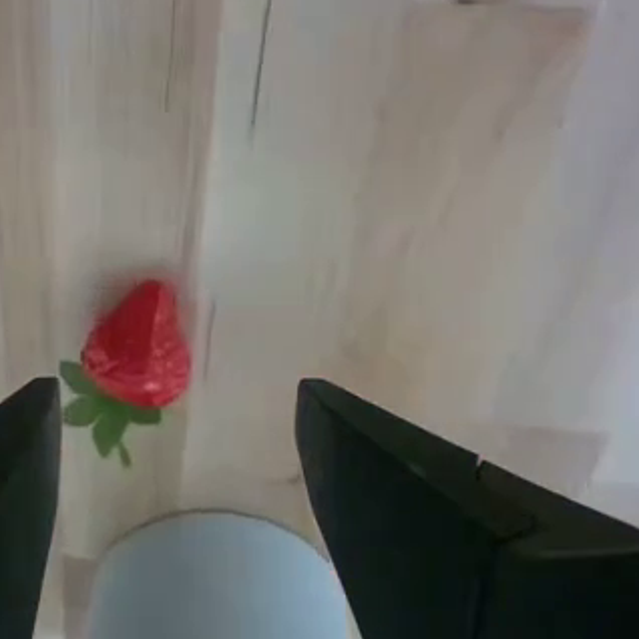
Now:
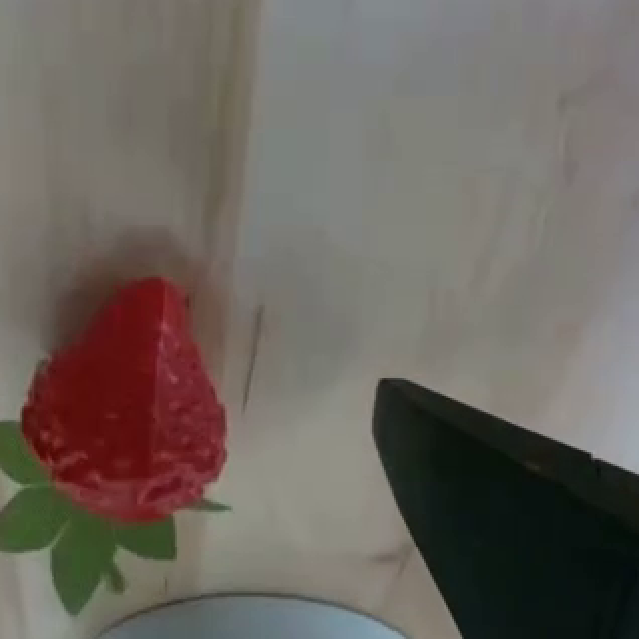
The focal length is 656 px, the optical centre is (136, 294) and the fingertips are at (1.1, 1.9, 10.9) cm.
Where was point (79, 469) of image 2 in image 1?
[111, 371]
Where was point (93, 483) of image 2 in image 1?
[117, 377]
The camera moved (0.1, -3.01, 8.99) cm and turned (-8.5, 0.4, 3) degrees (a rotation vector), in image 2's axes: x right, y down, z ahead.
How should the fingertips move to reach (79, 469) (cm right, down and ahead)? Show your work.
In image 1: (111, 371)
Lens distortion: small
Corrected for the turn = (111, 371) rotated by (8.5, -0.4, -3) degrees = (108, 275)
Parallax in y = 275 − 469 = -194 px
Pixels from centre = 275 − 294 = -19 px
Depth = (focal length × move down − pixels from centre × move ahead) ÷ parallax = (656 × (-3.01) − (-19) × 8.99) ÷ (-194) = (-1974.56 − (-170.81)) ÷ (-194) = -1803.75 ÷ (-194) = 9.3 cm
Right of the camera = (x − centre x) × depth ÷ focal length = (79 − 136) × 9.3 ÷ 656 = -0.8 cm
Down from the camera = (y − centre y) × depth ÷ focal length = (469 − 294) × 9.3 ÷ 656 = 2.5 cm
From the fingertips = (right, down, depth) − fingertips = (-0.8, 2.5, 9.3) − (1.1, 1.9, 10.9) = (-1.9, 0.6, -1.6) cm
Between the fingers? yes
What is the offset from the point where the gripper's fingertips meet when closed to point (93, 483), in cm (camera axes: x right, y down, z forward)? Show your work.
In image 1: (117, 377)
Lens distortion: small
Corrected for the turn = (117, 377) rotated by (8.5, -0.4, -3) degrees = (114, 280)
Parallax in y = 280 − 483 = -203 px
Pixels from centre = 280 − 294 = -14 px
Depth = (focal length × move down − pixels from centre × move ahead) ÷ parallax = (656 × (-3.01) − (-14) × 8.99) ÷ (-203) = (-1974.56 − (-125.86)) ÷ (-203) = -1848.7 ÷ (-203) = 9.1 cm
Right of the camera = (x − centre x) × depth ÷ focal length = (93 − 136) × 9.1 ÷ 656 = -0.6 cm
Down from the camera = (y − centre y) × depth ÷ focal length = (483 − 294) × 9.1 ÷ 656 = 2.6 cm
From the fingertips = (right, down, depth) − fingertips = (-0.6, 2.6, 9.1) − (1.1, 1.9, 10.9) = (-1.7, 0.7, -1.8) cm
Between the fingers? yes
